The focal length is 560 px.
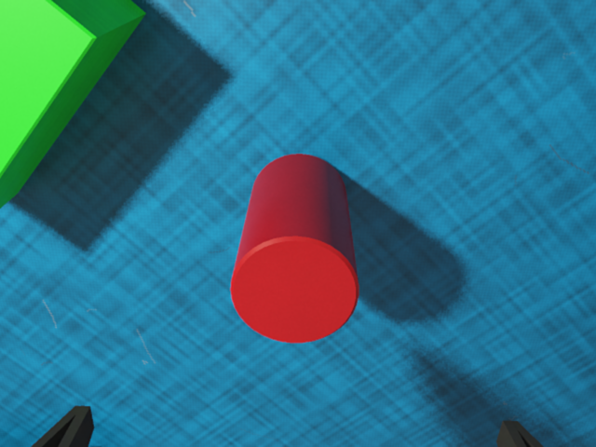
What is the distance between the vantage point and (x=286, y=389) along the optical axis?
0.998 ft

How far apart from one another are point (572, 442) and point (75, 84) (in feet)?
1.028

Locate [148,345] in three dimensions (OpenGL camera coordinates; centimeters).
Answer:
(-7.8, -6.4, -29.2)

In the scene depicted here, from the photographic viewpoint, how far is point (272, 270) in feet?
0.591

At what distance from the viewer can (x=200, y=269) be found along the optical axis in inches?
10.63

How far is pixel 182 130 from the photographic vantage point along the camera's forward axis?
23.8 cm

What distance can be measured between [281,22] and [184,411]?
0.214 metres

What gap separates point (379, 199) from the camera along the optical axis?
0.824 feet

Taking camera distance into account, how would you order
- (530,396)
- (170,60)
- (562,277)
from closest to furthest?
1. (170,60)
2. (562,277)
3. (530,396)

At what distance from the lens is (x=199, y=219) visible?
25.8 centimetres

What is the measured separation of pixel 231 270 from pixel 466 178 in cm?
11.6

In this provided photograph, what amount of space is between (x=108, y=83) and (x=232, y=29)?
0.184 feet

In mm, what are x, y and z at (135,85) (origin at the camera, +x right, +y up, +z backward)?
(-67, 57, -230)

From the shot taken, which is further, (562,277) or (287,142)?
(562,277)

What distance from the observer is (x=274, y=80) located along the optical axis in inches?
8.96

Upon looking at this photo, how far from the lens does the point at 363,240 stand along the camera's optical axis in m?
0.261
